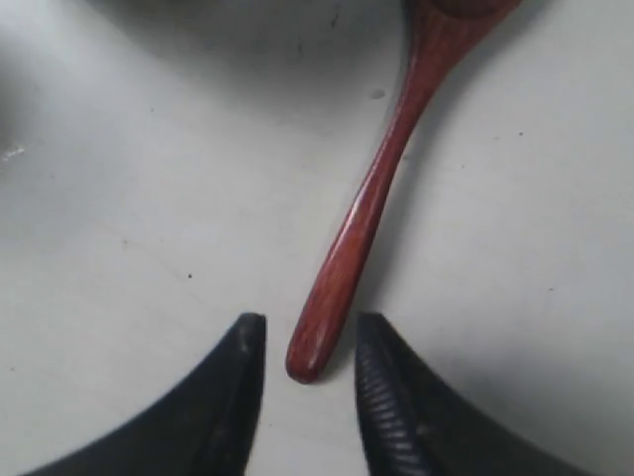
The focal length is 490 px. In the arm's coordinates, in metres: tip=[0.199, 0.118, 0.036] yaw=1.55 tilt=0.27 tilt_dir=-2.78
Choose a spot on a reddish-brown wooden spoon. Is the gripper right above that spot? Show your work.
Reddish-brown wooden spoon: pixel (448, 27)
Where the gripper would land: (324, 300)
Gap right in the picture ≈ 0.036 m
Gap up in the picture ≈ 0.088 m
Picture right, in the arm's axes = (cos(yaw), sin(yaw)) = (cos(1.55), sin(1.55)) = (0.021, 1.000)
Picture up, in the arm's axes = (-sin(yaw), cos(yaw)) = (-1.000, 0.021)
Move = gap right · picture right + gap up · picture up = 0.036 · (0.021, 1.000) + 0.088 · (-1.000, 0.021) = (-0.087, 0.038) m
Target = tip + move = (0.199, 0.118) + (-0.087, 0.038) = (0.112, 0.156) m
Length of the move = √((-0.087)² + 0.038²) = 0.095 m
Lined up (within 0.02 m)? 0.095 ≥ 0.02, so no
